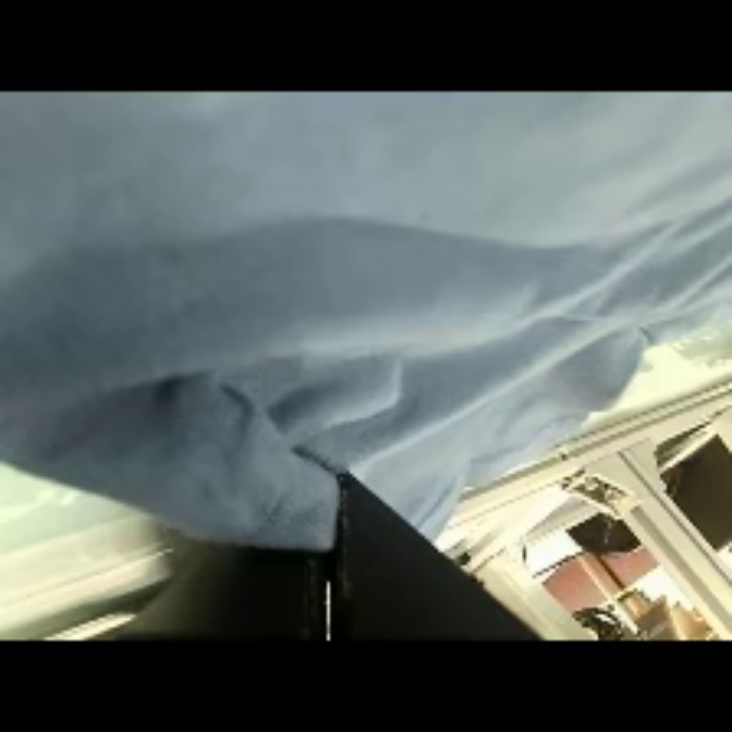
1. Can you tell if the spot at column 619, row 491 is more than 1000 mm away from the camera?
no
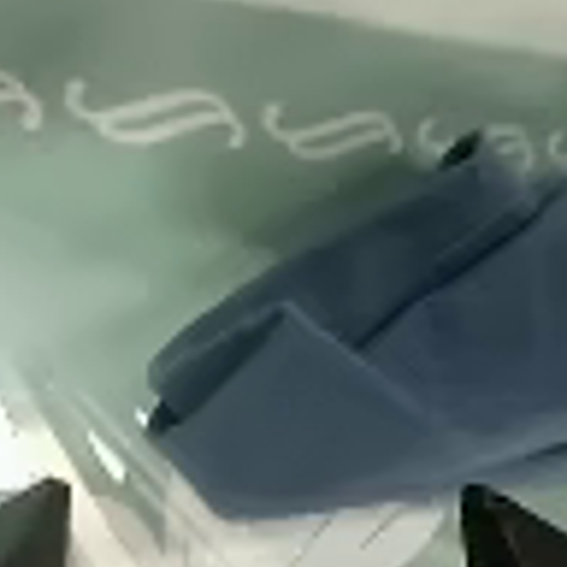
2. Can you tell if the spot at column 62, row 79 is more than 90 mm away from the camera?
yes
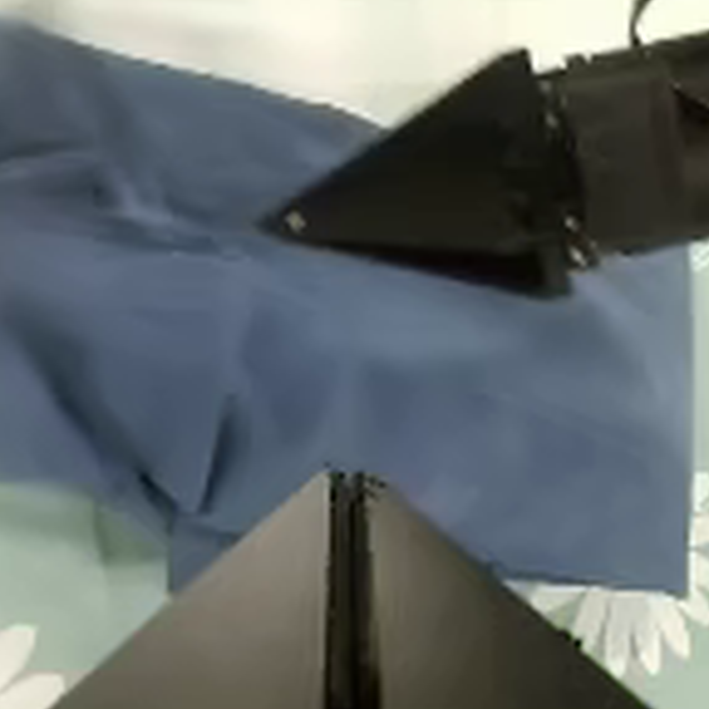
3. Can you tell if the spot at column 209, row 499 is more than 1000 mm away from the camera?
no
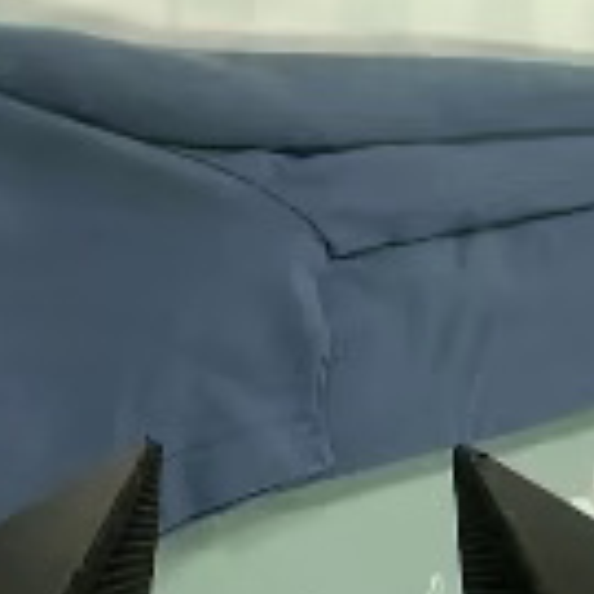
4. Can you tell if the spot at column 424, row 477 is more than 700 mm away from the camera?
no
